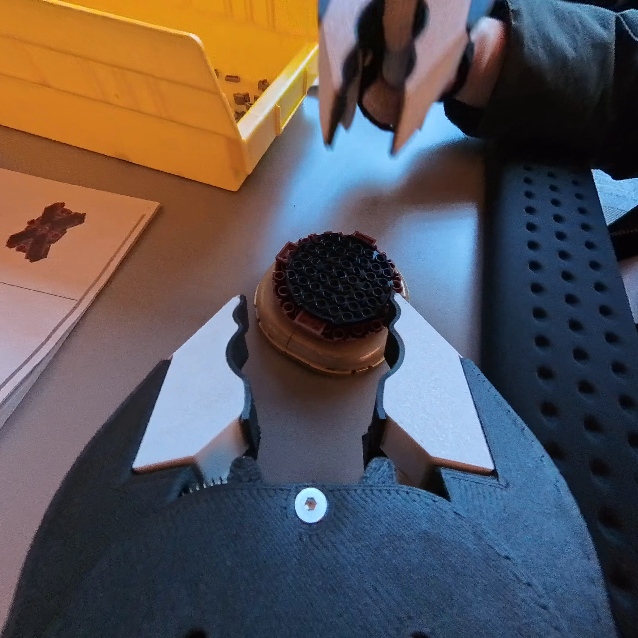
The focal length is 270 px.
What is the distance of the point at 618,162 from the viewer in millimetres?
284

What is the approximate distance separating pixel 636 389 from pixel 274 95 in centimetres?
32.1

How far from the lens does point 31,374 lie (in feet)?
0.483

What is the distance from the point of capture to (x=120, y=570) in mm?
43

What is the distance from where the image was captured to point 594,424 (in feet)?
0.479

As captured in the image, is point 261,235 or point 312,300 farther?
point 261,235

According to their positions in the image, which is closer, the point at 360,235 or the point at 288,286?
the point at 288,286

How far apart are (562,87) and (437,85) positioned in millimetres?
201

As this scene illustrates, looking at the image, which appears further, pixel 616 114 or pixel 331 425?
pixel 616 114

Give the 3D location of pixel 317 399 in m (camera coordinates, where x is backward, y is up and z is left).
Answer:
(-0.159, -0.048, 0.001)

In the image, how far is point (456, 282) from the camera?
211 millimetres

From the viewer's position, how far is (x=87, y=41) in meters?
0.155

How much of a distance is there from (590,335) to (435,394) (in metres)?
0.172

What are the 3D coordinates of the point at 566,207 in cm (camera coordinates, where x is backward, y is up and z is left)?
(-23.4, 9.8, -21.6)

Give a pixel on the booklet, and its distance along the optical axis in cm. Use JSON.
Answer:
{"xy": [51, 276], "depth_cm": 17.8}

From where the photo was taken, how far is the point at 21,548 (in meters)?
0.117

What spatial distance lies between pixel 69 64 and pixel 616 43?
1.411 ft

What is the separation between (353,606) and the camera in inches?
1.54
